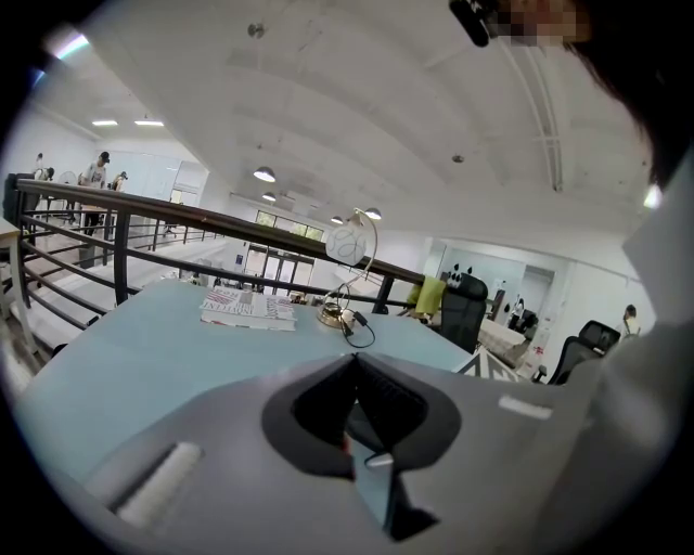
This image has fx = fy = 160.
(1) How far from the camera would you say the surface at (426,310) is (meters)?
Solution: 1.135 meters.
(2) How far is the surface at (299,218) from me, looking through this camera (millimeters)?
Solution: It's about 6175 millimeters away.
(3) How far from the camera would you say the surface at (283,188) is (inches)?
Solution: Roughly 207.3 inches.
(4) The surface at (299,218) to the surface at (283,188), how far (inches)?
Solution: 52.5 inches
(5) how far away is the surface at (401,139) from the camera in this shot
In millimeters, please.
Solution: The depth is 2589 millimeters.
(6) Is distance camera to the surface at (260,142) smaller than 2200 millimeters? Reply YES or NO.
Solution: NO
